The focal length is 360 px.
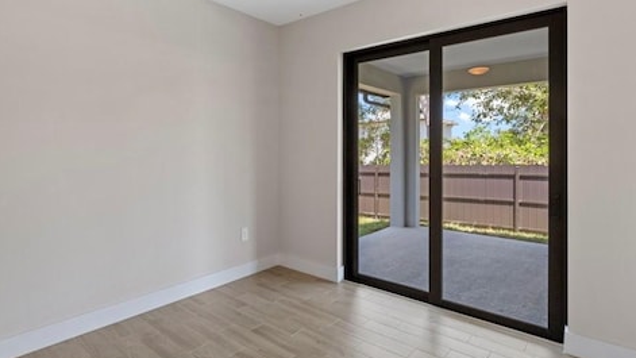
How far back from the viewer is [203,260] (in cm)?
317

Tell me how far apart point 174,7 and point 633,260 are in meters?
3.52

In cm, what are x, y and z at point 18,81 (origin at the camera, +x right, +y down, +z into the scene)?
(-182, -59, 196)

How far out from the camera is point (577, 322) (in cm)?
244

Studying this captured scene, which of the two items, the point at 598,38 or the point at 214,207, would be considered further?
the point at 214,207

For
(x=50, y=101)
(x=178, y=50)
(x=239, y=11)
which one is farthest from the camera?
(x=239, y=11)

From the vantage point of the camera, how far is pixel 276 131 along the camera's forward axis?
152 inches

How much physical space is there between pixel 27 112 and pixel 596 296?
11.8 ft

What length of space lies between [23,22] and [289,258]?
119 inches

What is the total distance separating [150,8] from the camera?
261cm

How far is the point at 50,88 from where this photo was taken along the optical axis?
210 centimetres

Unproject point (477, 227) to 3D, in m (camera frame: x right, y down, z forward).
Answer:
(1.30, 0.39, 3.19)

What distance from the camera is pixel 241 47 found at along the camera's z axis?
3.40 metres

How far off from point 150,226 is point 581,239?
2.92 metres

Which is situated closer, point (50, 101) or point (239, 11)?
point (50, 101)

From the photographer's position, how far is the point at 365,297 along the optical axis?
3.19m

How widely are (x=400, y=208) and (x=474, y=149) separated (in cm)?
95

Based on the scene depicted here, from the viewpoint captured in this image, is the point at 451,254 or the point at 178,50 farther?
the point at 451,254

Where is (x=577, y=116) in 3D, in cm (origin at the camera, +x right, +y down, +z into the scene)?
(156, -39, 237)

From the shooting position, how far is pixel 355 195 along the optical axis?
11.8ft

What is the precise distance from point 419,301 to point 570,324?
3.25 ft

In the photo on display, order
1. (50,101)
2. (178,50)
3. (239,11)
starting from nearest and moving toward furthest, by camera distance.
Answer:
1. (50,101)
2. (178,50)
3. (239,11)

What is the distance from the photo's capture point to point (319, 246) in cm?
365
